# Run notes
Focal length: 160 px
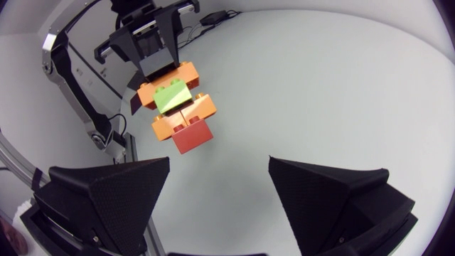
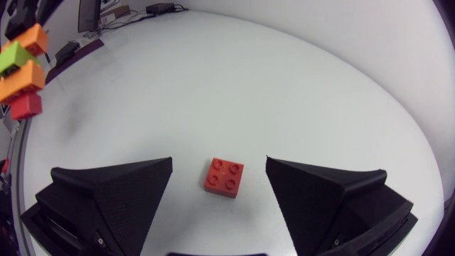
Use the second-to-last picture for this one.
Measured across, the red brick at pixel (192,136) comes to 19 millimetres.
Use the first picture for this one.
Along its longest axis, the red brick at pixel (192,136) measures 31 millimetres.
